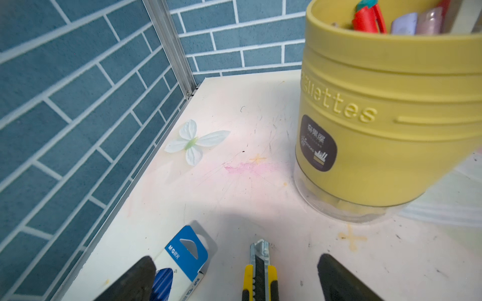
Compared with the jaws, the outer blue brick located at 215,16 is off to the left.
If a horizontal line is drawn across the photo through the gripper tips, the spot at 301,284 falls below it.
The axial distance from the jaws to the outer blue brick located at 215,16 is 38 cm.
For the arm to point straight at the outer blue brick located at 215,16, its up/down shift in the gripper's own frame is 18 cm up.
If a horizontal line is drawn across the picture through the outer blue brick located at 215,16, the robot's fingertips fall below it.
